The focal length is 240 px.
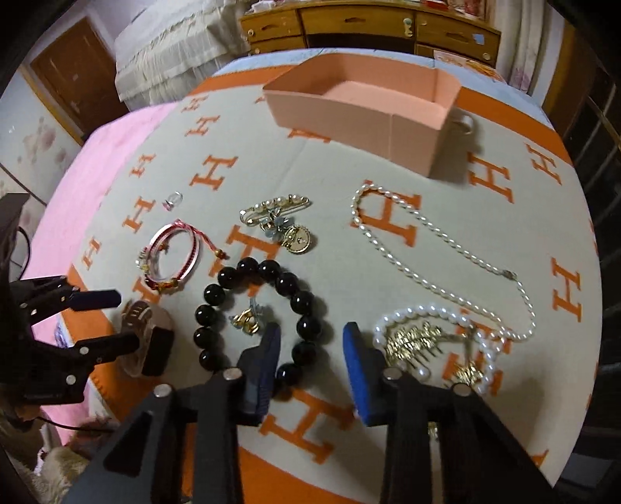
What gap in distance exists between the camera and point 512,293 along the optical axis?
0.120 metres

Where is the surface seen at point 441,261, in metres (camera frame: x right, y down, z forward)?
(0.085, -0.004, 0.139)

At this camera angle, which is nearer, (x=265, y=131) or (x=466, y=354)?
(x=466, y=354)

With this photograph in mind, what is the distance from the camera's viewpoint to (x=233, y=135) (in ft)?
0.760

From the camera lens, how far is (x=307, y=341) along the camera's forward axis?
0.428 ft

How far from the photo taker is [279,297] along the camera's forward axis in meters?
0.151

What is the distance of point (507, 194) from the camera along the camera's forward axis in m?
0.145

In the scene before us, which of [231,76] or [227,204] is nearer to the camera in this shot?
[227,204]

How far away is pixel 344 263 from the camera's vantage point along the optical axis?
0.152 metres

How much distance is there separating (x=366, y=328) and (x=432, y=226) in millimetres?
83

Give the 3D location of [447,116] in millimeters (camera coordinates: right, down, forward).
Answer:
(101, -112, 129)

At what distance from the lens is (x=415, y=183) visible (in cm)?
16.4

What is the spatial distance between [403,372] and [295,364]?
68mm

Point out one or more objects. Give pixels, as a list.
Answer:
- black bead bracelet [264, 317]

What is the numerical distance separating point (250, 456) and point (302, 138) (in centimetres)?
26.5

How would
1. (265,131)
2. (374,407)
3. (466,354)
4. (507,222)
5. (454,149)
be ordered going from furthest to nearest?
(265,131), (454,149), (507,222), (466,354), (374,407)

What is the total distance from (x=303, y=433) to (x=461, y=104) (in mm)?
362

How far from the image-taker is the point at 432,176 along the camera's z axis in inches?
6.43
